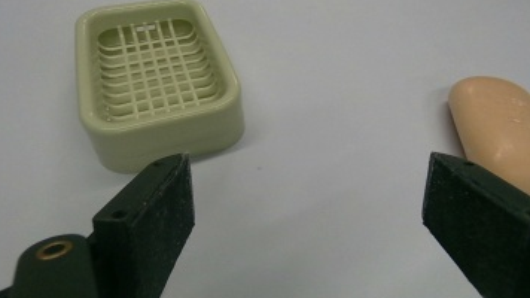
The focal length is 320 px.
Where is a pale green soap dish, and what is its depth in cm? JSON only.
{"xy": [157, 81], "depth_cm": 20.4}
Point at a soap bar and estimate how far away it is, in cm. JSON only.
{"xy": [508, 131], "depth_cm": 18.1}
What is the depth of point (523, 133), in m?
0.180
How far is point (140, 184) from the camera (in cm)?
8.0
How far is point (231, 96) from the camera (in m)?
0.175
